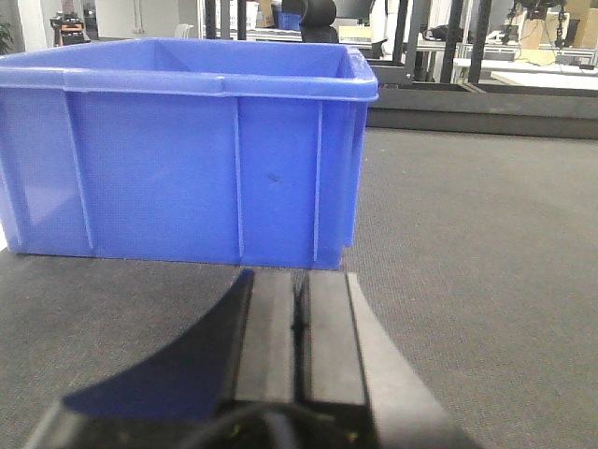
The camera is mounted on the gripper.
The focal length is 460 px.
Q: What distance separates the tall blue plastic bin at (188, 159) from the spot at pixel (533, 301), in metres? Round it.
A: About 0.30 m.
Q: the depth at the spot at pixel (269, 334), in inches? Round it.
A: About 3 in.
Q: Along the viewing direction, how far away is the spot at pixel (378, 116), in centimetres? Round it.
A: About 91 cm.
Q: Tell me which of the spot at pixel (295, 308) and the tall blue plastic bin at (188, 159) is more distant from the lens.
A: The tall blue plastic bin at (188, 159).
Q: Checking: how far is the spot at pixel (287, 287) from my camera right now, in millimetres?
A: About 102 mm.
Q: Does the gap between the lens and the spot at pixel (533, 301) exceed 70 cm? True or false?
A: False.
